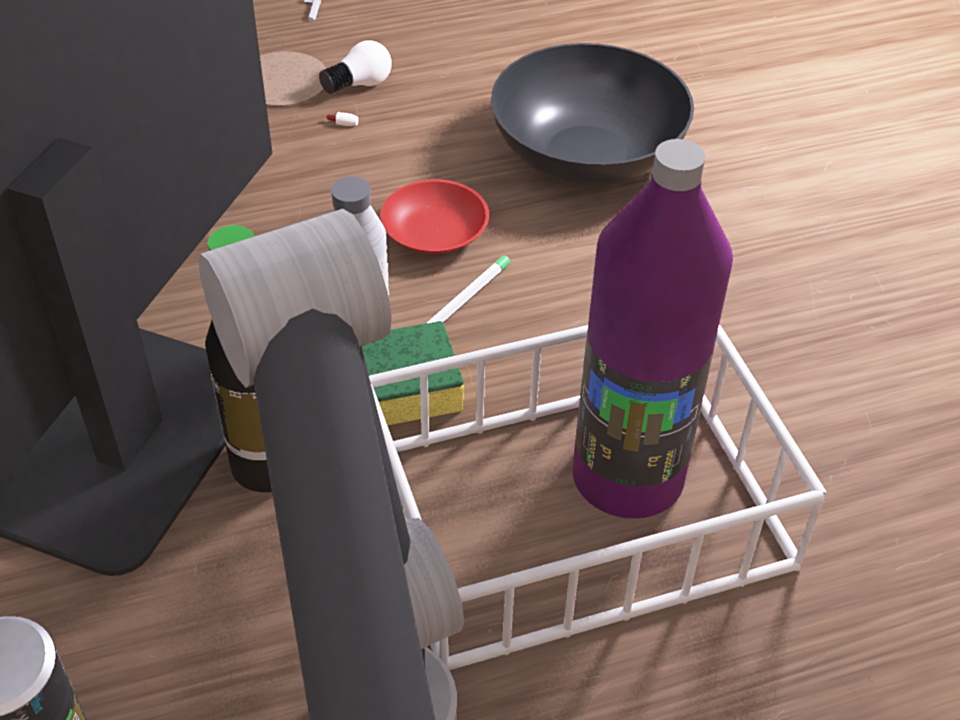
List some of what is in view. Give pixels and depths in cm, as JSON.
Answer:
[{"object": "bowl", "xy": [434, 216], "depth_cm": 119.5}, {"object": "pencil", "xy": [471, 289], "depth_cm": 112.2}]

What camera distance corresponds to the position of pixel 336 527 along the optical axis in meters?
0.588

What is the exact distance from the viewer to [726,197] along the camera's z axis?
122.7 centimetres

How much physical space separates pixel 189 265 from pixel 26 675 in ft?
1.613

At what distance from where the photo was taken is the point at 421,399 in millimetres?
973

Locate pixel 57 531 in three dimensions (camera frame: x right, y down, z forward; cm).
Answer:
(-31.0, 12.6, 94.1)

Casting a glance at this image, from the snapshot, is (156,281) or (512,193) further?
(512,193)

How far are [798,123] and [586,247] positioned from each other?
29.7cm

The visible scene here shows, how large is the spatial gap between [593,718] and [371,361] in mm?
334

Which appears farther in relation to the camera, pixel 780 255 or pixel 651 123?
pixel 651 123

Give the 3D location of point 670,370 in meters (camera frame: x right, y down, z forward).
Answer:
(0.126, 0.007, 0.848)

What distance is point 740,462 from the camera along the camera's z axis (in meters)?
0.994

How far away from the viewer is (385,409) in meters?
1.011

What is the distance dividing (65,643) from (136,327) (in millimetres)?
228

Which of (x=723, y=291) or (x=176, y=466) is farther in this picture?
(x=176, y=466)

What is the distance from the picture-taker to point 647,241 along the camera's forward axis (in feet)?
2.596

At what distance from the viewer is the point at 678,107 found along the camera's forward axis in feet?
4.101

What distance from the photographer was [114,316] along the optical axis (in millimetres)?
901
